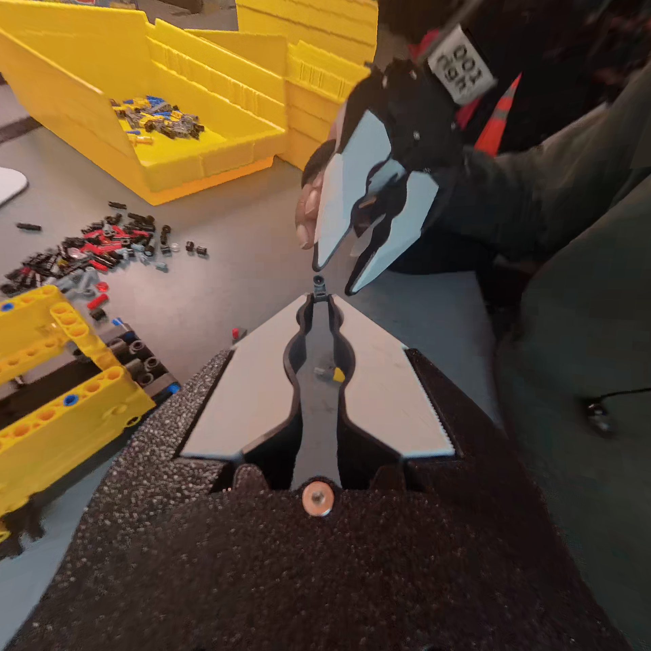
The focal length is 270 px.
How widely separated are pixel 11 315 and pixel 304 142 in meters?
0.372

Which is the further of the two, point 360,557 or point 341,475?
point 341,475

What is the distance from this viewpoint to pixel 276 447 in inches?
2.68

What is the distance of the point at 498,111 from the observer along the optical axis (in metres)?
1.796

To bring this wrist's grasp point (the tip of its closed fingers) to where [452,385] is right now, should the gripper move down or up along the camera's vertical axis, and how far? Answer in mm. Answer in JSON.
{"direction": "down", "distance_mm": 32}

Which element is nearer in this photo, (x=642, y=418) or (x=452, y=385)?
(x=452, y=385)

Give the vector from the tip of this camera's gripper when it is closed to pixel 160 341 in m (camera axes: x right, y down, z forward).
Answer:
(-0.127, 0.027, 0.057)

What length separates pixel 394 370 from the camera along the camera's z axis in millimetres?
88

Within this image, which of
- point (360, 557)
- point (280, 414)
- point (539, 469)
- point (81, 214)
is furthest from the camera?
point (81, 214)

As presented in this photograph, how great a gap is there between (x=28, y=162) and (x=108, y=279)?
0.715 ft

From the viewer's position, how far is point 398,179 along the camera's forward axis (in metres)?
0.181

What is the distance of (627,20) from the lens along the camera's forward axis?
2.616m

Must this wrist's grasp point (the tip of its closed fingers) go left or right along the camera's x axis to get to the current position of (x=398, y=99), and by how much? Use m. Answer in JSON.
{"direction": "right", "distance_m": 0.046}

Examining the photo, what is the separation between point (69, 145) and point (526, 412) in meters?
0.568

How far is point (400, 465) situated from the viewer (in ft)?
0.206

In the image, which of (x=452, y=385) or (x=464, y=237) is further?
(x=464, y=237)

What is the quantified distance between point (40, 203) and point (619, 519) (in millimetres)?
511

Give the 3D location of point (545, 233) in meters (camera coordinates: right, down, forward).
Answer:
(0.250, -0.105, 0.310)

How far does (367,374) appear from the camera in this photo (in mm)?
87

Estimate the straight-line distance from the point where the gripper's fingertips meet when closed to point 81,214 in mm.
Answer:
291

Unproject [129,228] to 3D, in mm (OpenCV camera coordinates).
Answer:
(-193, -95, 269)

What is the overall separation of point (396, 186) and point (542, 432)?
195 mm

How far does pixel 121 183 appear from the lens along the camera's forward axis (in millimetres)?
315

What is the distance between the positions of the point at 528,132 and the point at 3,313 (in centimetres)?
353.1

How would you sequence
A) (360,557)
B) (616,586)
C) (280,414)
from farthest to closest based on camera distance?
(616,586) → (280,414) → (360,557)

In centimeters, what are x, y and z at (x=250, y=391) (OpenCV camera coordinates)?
(-2.2, 1.9, 7.9)

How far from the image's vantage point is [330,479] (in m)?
0.168
